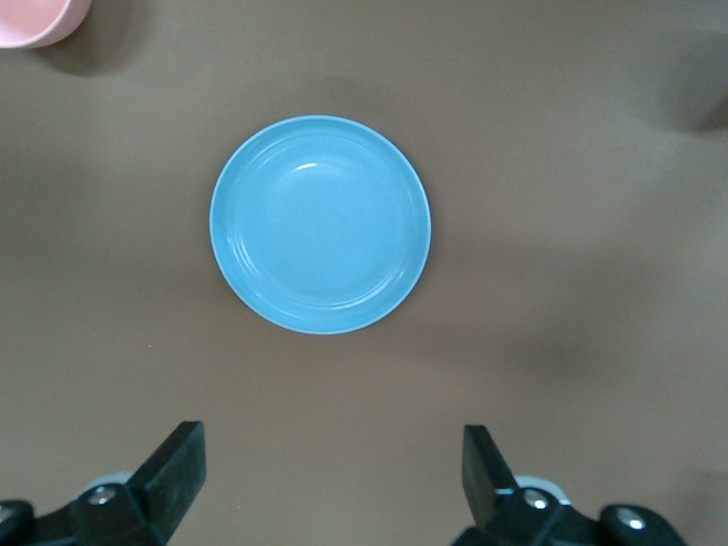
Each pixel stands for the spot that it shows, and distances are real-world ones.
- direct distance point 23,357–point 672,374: 686 millimeters
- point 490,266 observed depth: 424 millimeters
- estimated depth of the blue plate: 415 millimeters
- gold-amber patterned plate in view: no
